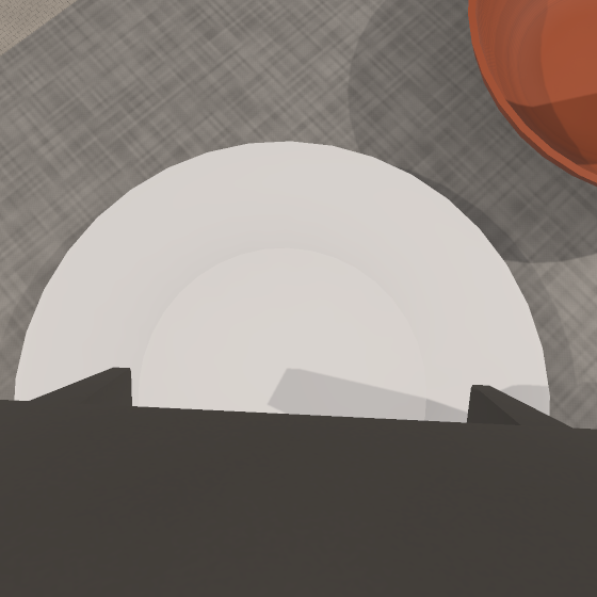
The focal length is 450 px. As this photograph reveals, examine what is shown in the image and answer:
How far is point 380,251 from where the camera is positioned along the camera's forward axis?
0.613 feet

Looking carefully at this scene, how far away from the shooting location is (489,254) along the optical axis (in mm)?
180

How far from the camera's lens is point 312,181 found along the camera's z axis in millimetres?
188

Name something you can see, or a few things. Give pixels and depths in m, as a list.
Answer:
- plate (287,293): 0.188 m

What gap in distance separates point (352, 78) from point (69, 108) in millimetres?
133

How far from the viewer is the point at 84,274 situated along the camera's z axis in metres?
0.180

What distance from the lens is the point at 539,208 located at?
0.199 meters

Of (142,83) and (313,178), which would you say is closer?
(313,178)

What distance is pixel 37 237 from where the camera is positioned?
0.646 ft

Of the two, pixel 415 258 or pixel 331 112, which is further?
pixel 331 112

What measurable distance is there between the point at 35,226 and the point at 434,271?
173 mm

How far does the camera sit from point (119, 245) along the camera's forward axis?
0.183m

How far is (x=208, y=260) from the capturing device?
0.621ft

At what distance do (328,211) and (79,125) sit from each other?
0.123 meters

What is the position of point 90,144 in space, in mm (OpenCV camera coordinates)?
(-95, -71, 205)

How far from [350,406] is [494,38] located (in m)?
0.172

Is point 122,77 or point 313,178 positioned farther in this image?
point 122,77

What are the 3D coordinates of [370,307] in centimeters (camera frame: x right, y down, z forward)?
(3.0, 0.4, 18.7)
